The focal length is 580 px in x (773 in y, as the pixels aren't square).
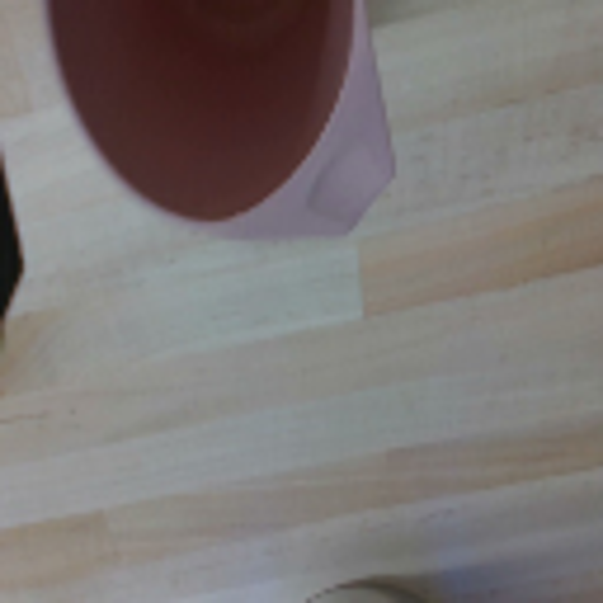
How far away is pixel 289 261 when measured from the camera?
0.283m

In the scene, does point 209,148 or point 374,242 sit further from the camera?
point 374,242

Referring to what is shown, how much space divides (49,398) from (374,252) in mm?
183

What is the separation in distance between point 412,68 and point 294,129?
0.284 feet

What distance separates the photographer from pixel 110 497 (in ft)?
1.140

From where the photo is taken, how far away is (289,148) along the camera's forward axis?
176 mm

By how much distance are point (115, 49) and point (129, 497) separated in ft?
0.752

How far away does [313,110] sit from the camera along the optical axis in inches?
7.02

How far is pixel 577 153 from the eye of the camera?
0.263 m

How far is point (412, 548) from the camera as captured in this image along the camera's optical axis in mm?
370

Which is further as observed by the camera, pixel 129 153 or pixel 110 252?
pixel 110 252

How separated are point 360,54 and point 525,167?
0.149 meters

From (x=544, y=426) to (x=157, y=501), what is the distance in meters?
0.226

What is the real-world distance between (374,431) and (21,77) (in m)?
0.218

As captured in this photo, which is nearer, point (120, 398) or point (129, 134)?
point (129, 134)

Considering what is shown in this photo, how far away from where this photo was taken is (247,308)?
29.4 centimetres

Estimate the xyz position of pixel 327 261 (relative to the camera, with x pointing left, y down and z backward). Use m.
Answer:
(-0.012, -0.014, -0.283)

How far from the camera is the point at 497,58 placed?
245 mm

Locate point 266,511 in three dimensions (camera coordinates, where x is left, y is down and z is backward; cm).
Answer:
(2.2, 9.6, -35.5)

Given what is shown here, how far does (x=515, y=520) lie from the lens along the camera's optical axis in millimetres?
360

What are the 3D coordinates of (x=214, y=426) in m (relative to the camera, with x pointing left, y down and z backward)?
(0.049, 0.053, -0.326)
